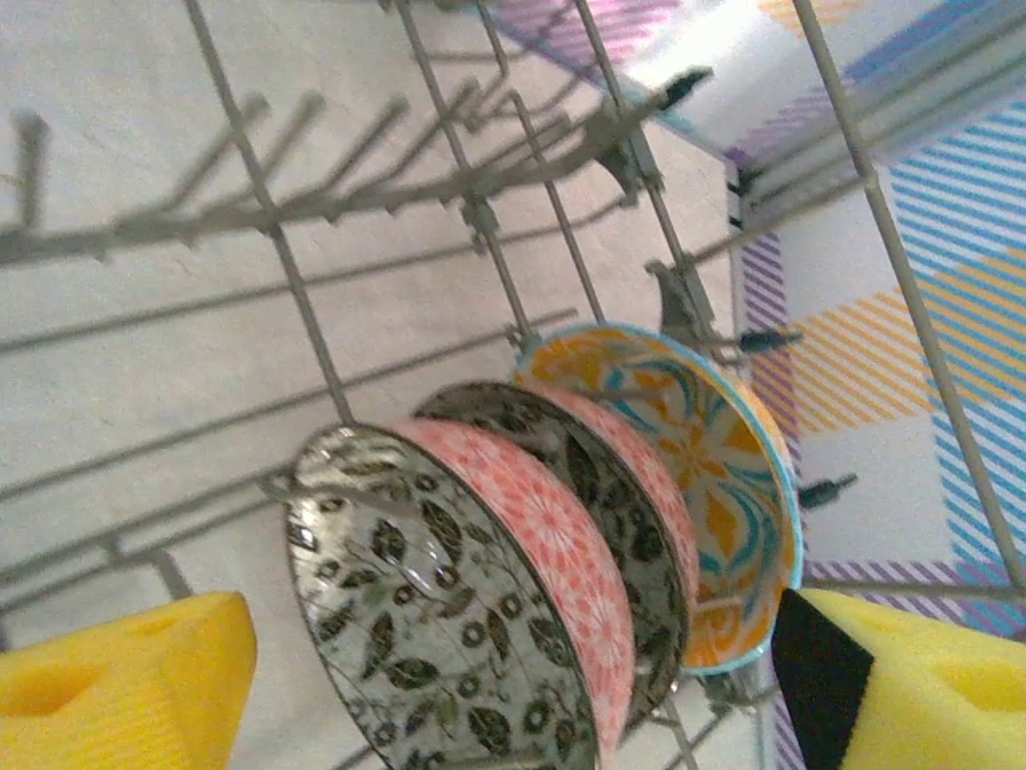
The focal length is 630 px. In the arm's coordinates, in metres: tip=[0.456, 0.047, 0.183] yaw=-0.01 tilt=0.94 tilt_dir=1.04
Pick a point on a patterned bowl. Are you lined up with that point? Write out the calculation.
Patterned bowl: pixel (460, 592)
Going straight down, the gripper lands at: (256, 608)
Gap right in the picture ≈ 0.054 m
Gap up in the picture ≈ 0.005 m
Picture right, in the arm's axes = (cos(yaw), sin(yaw)) = (cos(-0.01), sin(-0.01)) = (1.000, -0.010)
Picture up, in the arm's axes = (-sin(yaw), cos(yaw)) = (0.010, 1.000)
Move = gap right × picture right + gap up × picture up = 0.054 × (1.000, -0.010) + 0.005 × (0.010, 1.000) = (0.054, 0.004) m
Target = tip + move = (0.456, 0.047) + (0.054, 0.004) = (0.510, 0.051) m
Length of the move = √(0.054² + 0.004²) = 0.054 m
Lined up (within 0.02 m)? 0.054 ≥ 0.02, so no
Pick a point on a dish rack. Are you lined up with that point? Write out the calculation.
Dish rack: pixel (614, 151)
Going straight down, the gripper lands at: (256, 608)
Gap right in the picture ≈ 0.107 m
Gap up in the picture ≈ 0.183 m
Picture right, in the arm's axes = (cos(yaw), sin(yaw)) = (cos(-0.01), sin(-0.01)) = (1.000, -0.010)
Picture up, in the arm's axes = (-sin(yaw), cos(yaw)) = (0.010, 1.000)
Move = gap right × picture right + gap up × picture up = 0.107 × (1.000, -0.010) + 0.183 × (0.010, 1.000) = (0.109, 0.182) m
Target = tip + move = (0.456, 0.047) + (0.109, 0.182) = (0.565, 0.229) m
Length of the move = √(0.109² + 0.182²) = 0.212 m
Lined up (within 0.02 m)? 0.212 ≥ 0.02, so no
